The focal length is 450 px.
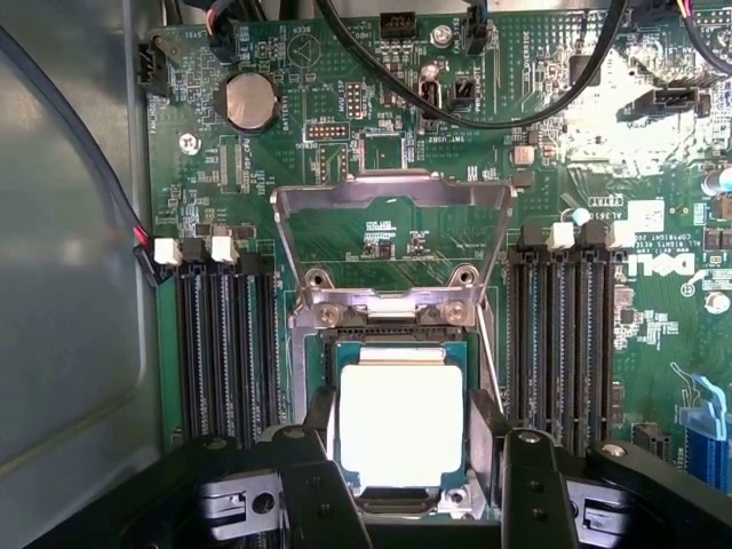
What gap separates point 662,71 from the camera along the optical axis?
6.38 inches

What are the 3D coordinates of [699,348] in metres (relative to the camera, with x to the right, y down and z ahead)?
(0.126, 0.026, 0.168)

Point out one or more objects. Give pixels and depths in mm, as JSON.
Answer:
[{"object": "small square silver-topped cpu", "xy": [402, 422], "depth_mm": 144}, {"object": "green motherboard", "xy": [332, 86], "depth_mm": 167}]

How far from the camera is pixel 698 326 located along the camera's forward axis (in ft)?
0.549

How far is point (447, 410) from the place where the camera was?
0.144m

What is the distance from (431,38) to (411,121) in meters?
0.031

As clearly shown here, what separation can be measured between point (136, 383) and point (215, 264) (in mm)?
54

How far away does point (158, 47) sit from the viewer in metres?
0.169

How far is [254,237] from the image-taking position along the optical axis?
172 millimetres

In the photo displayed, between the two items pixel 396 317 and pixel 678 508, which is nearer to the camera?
pixel 678 508

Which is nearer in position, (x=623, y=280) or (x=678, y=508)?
(x=678, y=508)

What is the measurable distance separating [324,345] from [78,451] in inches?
3.30

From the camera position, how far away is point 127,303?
161 mm

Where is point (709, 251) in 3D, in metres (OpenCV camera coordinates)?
(0.128, -0.011, 0.165)

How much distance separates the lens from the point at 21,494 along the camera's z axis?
11.2cm

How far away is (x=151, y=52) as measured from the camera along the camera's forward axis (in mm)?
159

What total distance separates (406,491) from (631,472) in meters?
0.096
